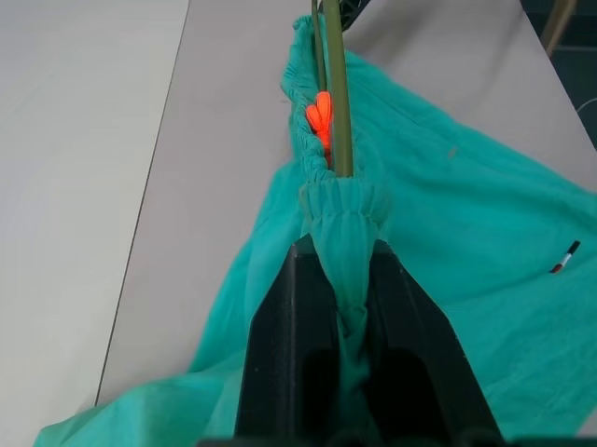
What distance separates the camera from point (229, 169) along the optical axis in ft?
1.039

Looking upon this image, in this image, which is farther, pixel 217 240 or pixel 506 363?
pixel 217 240

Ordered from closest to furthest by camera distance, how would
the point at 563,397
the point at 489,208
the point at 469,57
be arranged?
the point at 563,397, the point at 489,208, the point at 469,57

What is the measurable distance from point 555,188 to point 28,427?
1.267 ft

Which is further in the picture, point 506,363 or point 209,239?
point 209,239

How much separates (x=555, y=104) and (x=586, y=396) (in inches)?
8.81

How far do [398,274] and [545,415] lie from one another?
0.167 m

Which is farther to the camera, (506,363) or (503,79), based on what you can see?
(503,79)

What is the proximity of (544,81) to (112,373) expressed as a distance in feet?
1.336

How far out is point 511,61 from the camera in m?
0.319

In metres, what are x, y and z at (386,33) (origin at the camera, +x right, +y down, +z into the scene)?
(0.089, -0.195, 0.366)

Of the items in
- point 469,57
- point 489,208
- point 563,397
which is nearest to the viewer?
point 563,397

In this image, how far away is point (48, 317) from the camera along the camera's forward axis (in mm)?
286

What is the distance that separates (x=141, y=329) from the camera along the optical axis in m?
0.265

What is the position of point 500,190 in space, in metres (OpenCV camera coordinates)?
(0.133, -0.023, 0.238)

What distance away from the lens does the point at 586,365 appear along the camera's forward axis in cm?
18.3

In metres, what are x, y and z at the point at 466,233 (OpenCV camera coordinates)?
(0.107, 0.005, 0.231)

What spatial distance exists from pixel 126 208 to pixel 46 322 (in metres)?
0.109

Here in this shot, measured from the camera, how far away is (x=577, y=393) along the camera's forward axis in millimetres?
177

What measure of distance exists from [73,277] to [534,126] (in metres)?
0.390

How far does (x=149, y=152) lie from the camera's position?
0.349 meters

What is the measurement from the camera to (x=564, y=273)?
209mm

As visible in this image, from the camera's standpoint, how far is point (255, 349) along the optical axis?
0.198 feet
